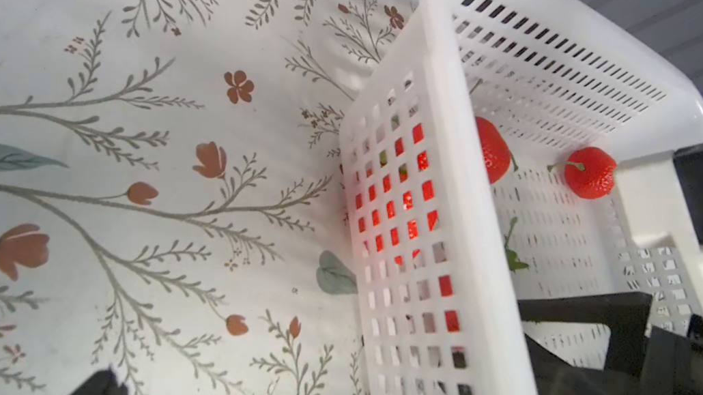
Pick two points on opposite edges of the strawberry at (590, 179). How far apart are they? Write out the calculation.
True size ≈ 3.9 cm
Opposite edges: (590, 147), (590, 198)
Apparent size = 198 - 147 = 51 px
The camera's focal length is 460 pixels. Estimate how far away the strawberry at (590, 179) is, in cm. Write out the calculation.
Depth = focal length × true size / apparent size = 460 × 3.9 / 51 = 35.2 cm
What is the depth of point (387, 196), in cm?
19.4
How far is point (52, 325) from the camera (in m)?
0.147
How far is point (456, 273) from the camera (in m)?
0.128
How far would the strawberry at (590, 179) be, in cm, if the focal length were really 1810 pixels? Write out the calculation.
Depth = focal length × true size / apparent size = 1810 × 3.9 / 51 = 138.4 cm
